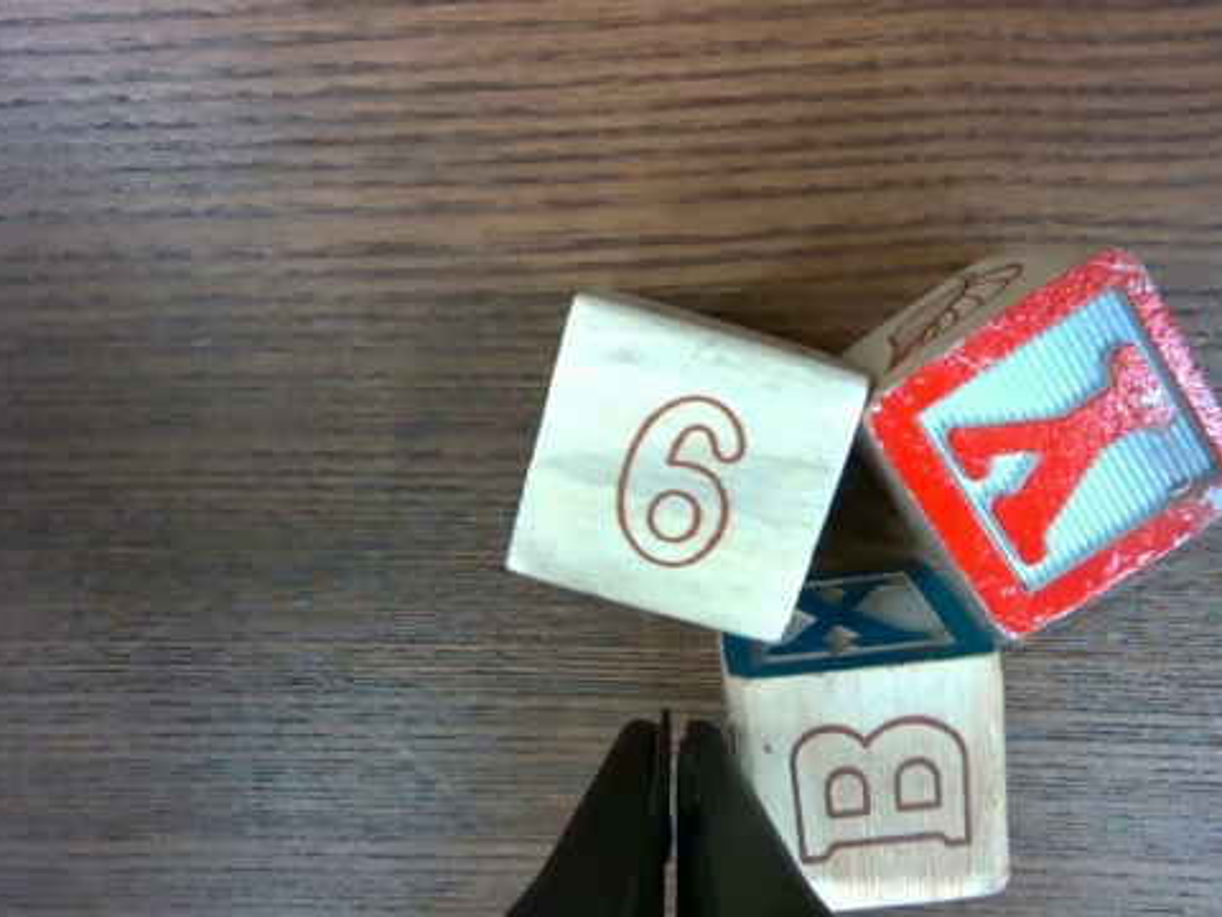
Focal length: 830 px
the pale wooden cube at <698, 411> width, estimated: 30 millimeters
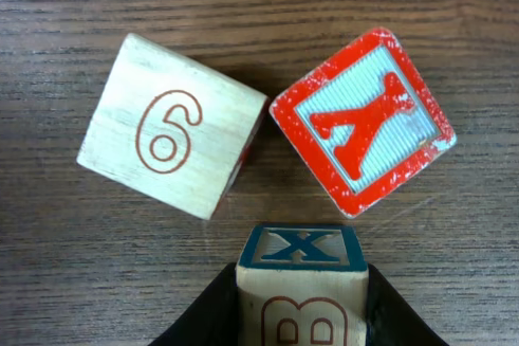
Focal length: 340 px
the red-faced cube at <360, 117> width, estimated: 29 millimeters
